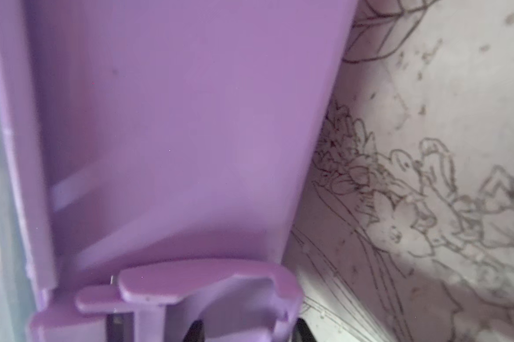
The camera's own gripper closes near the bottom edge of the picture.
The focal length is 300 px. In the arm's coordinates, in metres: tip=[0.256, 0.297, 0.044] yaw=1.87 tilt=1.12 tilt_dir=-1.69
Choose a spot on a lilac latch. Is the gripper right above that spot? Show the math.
Lilac latch: at (196, 280)
Where the gripper would land: (248, 337)
Gap right in the picture: about 0.008 m (measured in the arm's xy plane; from this camera angle, the point appears left of the landing spot)
Gap up in the picture: about 0.025 m
Picture right, in the arm's axes = (cos(yaw), sin(yaw)) = (cos(1.87), sin(1.87)) = (-0.295, 0.956)
Picture up, in the arm's axes = (-sin(yaw), cos(yaw)) = (-0.956, -0.295)
Move = gap right * picture right + gap up * picture up = 0.008 * (-0.295, 0.956) + 0.025 * (-0.956, -0.295) = (-0.026, 0.000) m
Goal = tip + move = (0.256, 0.297) + (-0.026, 0.000) = (0.230, 0.297) m
Distance to move = sqrt((-0.026)^2 + 0.000^2) = 0.026 m
Lined up (within 0.02 m)? 0.026 >= 0.02, so no
